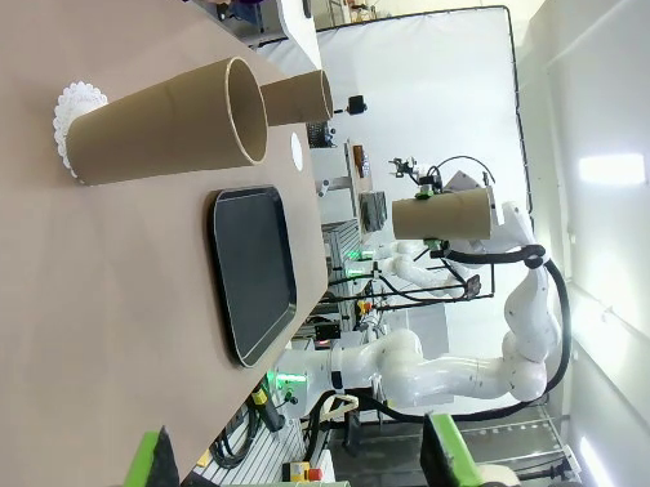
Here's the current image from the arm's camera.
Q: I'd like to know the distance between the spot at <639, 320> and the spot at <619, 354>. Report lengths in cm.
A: 39.0
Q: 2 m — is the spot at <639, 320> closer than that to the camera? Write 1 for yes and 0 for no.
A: 0
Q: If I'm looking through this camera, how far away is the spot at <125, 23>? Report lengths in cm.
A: 45.5
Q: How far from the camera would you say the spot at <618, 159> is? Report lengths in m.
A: 2.965
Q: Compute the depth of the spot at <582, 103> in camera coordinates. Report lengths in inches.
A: 135.6
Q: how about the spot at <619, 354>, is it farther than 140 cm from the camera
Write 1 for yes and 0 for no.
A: 1
